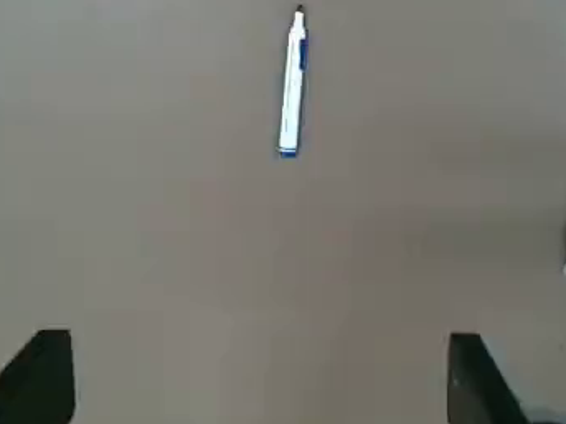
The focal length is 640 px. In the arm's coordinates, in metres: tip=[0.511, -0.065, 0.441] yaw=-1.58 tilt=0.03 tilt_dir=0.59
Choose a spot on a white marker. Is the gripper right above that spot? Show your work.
White marker: pixel (297, 35)
Where the gripper would land: (306, 142)
Offset right in the picture ≈ -0.007 m
Offset up in the picture ≈ 0.098 m
Picture right, in the arm's axes = (cos(yaw), sin(yaw)) = (cos(-1.58), sin(-1.58)) = (-0.009, -1.000)
Picture up, in the arm's axes = (-sin(yaw), cos(yaw)) = (1.000, -0.009)
Move = offset right * picture right + offset up * picture up = -0.007 * (-0.009, -1.000) + 0.098 * (1.000, -0.009) = (0.098, 0.006) m
New position = tip + move = (0.511, -0.065) + (0.098, 0.006) = (0.609, -0.059) m
Length of the move = sqrt(0.098^2 + 0.006^2) = 0.098 m
Lined up (within 0.02 m)? 0.098 >= 0.02, so no
